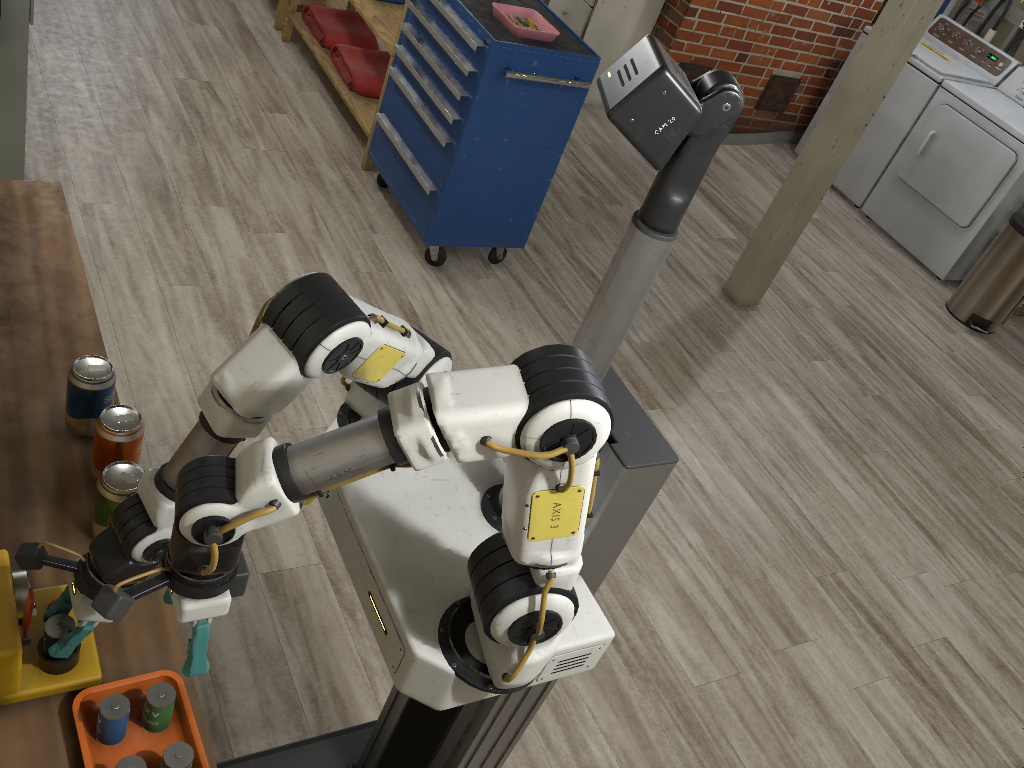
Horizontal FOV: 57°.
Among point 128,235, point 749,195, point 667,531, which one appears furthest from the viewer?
point 749,195

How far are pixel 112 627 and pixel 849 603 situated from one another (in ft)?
8.417

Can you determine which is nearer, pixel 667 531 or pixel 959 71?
pixel 667 531

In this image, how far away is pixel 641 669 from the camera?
2.659m

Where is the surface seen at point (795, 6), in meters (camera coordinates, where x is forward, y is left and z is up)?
(5.809, -1.728, 2.302)

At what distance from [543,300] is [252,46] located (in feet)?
7.216

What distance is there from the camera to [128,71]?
423.6 cm

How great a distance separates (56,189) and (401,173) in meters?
2.073

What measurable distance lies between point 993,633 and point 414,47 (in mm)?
3020

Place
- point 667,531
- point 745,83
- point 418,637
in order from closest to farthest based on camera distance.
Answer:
point 418,637, point 667,531, point 745,83

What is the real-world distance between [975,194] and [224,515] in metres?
5.498

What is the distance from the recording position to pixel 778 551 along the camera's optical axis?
10.654ft

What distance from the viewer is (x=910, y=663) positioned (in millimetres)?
3048

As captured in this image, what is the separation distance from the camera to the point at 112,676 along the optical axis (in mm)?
1192

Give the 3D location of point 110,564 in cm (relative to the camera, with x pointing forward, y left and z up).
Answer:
(106.1, 44.7, -20.1)

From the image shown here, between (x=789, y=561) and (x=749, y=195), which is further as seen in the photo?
(x=749, y=195)

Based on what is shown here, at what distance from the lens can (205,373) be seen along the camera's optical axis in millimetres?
2962

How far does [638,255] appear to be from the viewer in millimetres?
996

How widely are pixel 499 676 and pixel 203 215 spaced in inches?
116.67

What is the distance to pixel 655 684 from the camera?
263.6cm

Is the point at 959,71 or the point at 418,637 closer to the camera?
the point at 418,637

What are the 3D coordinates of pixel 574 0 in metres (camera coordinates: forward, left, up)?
(5.545, -0.364, 2.232)

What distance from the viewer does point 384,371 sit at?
1.109 metres
